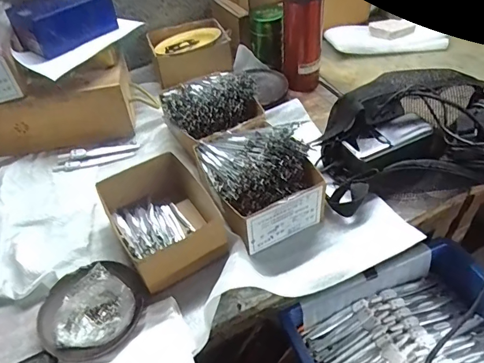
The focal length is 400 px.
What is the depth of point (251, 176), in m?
0.498
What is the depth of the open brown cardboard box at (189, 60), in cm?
84.9
